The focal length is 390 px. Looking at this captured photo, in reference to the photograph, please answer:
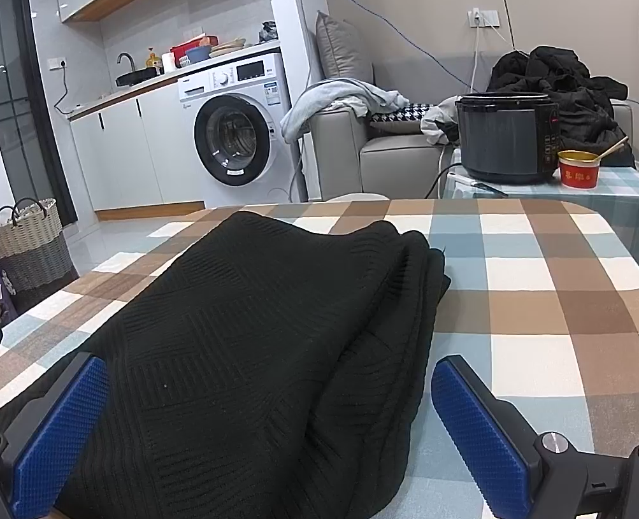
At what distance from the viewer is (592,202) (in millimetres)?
774

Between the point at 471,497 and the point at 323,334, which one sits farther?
the point at 323,334

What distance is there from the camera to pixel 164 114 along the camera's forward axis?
238.0 cm

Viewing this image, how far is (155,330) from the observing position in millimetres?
271

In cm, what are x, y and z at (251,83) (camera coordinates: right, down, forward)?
(-35.6, -98.2, 198.5)

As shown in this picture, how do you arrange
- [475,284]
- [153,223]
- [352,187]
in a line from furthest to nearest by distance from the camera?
1. [153,223]
2. [352,187]
3. [475,284]

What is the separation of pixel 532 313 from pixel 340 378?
17.9cm

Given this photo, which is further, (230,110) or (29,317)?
(230,110)

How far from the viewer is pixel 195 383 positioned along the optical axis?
0.722 ft

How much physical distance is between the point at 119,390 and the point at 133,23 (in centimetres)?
373.8

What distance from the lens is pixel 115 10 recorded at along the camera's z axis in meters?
2.703

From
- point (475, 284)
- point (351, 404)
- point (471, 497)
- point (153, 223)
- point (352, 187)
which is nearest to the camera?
point (471, 497)

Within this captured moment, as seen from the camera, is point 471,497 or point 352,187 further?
point 352,187

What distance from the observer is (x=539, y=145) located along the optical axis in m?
0.855

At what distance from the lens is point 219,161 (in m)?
2.236

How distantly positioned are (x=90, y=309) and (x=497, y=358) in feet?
1.357

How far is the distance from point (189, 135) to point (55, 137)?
1.475m

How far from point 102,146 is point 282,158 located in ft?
5.579

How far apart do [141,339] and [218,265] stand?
0.109 m

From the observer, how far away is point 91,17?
8.624 feet

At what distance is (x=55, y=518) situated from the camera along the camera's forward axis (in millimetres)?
152

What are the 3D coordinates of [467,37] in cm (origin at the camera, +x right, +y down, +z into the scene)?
(103.8, -145.9, 216.9)

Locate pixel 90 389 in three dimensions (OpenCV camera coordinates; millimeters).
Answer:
(-64, 38, 93)
